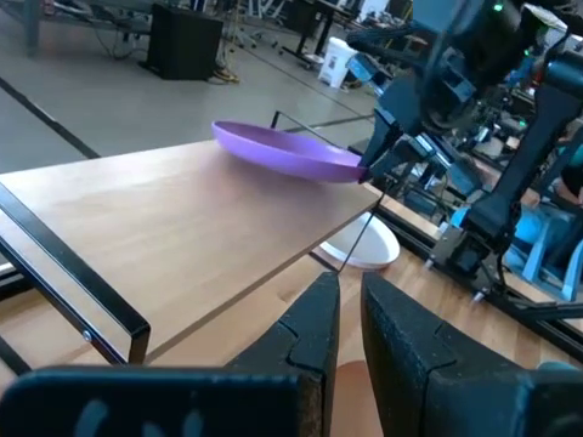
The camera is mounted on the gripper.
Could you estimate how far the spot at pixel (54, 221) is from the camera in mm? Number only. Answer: 293
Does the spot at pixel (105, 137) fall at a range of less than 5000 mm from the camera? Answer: yes
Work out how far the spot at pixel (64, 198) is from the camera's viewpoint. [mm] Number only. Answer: 317
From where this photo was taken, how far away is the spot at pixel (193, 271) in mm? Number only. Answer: 301
